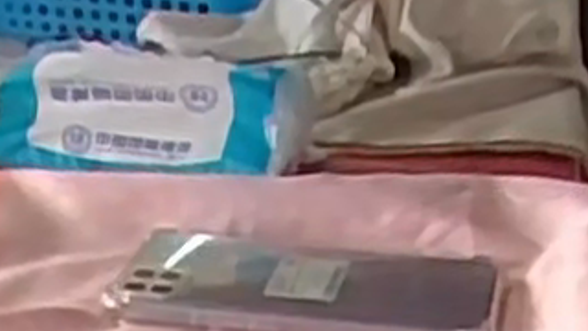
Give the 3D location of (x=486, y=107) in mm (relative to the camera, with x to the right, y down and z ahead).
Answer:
(124, -37, 865)

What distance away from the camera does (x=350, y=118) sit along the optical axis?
795mm

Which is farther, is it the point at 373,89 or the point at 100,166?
the point at 373,89

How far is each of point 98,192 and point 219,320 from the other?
14.0cm

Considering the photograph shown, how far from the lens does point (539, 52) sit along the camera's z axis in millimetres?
929

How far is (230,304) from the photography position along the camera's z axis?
1.823ft

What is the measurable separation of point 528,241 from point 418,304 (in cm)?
10.7

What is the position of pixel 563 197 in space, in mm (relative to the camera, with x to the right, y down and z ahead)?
(131, 16, 654)

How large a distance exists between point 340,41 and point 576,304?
0.373 meters

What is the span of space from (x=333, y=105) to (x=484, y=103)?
107mm

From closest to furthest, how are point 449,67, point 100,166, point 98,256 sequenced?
point 98,256, point 100,166, point 449,67

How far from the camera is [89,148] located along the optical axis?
0.698 metres

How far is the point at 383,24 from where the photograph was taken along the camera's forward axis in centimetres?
85.8

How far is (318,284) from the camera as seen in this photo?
572 mm

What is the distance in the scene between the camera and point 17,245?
625 millimetres

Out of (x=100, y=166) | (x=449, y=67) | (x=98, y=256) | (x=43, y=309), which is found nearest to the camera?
(x=43, y=309)

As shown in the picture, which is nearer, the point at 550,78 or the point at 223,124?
the point at 223,124

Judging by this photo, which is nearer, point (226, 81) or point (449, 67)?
point (226, 81)

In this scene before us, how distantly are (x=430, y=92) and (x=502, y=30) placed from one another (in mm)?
82

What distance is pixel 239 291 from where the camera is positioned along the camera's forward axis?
22.17 inches

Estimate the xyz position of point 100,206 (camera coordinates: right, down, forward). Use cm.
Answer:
(-9.6, 2.0, 65.2)

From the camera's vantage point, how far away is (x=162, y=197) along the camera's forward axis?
2.141 ft

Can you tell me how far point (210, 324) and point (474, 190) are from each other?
0.171 metres
